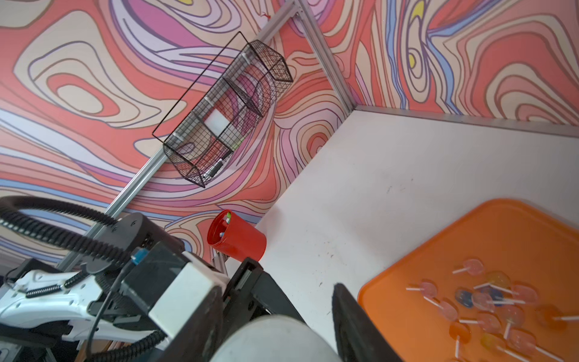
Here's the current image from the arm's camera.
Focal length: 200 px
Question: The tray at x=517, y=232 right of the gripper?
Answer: Yes.

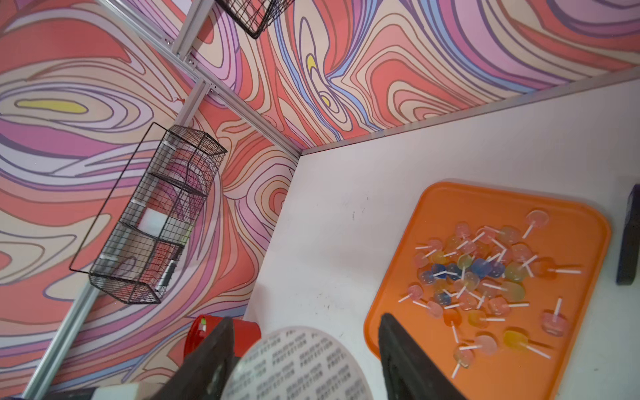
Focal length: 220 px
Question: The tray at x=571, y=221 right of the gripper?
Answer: Yes.

